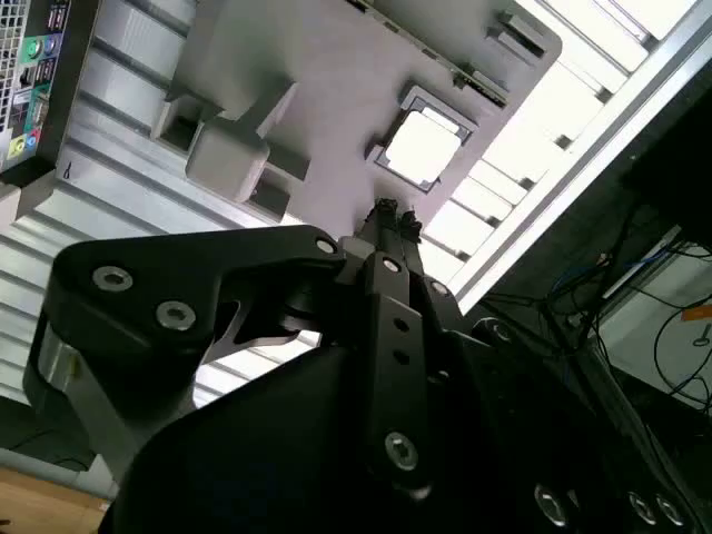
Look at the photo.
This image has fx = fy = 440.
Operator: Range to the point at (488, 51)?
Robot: 292mm
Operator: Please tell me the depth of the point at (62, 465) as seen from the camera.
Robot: 871mm
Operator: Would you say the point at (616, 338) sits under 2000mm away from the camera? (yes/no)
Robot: Yes
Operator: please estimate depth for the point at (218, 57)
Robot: 298mm
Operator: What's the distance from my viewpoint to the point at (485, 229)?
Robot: 373mm
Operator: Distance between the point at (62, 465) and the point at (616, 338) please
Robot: 1479mm
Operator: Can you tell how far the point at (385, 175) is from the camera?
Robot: 329mm
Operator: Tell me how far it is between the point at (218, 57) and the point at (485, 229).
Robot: 243mm
